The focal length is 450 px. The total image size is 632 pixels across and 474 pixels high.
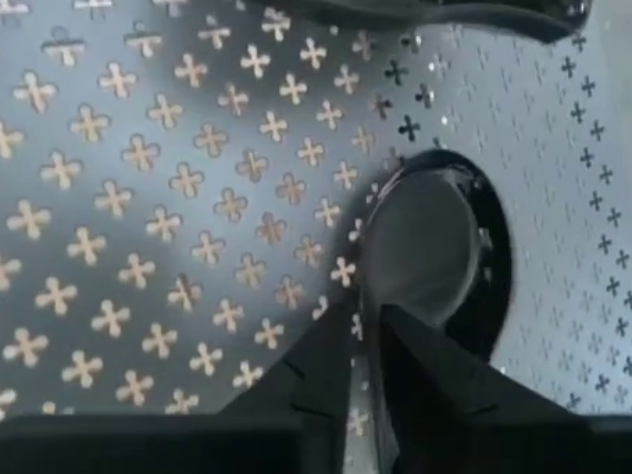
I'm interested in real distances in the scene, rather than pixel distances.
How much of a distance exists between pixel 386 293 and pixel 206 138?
63 mm

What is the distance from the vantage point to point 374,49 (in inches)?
5.00

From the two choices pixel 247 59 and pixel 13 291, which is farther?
pixel 247 59

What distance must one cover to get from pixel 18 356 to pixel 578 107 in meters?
0.183

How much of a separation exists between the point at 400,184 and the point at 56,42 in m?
0.089

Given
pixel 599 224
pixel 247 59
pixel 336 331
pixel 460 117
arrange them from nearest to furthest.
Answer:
pixel 336 331 → pixel 247 59 → pixel 460 117 → pixel 599 224

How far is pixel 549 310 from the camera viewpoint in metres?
0.152

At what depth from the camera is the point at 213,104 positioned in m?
0.108

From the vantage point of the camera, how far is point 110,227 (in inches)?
3.86

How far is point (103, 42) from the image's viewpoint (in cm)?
9.9

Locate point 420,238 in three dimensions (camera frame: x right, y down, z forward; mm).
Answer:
(30, 0, 130)

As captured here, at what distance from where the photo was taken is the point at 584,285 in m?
0.159

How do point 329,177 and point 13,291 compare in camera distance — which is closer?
point 13,291

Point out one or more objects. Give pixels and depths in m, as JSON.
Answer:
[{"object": "small rounded black plate", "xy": [435, 256], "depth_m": 0.131}]

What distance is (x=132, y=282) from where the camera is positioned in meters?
0.099

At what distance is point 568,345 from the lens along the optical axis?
0.156 meters

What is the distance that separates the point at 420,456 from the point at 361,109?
8.8cm

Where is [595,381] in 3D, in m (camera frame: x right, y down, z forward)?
(0.101, 0.052, 0.160)
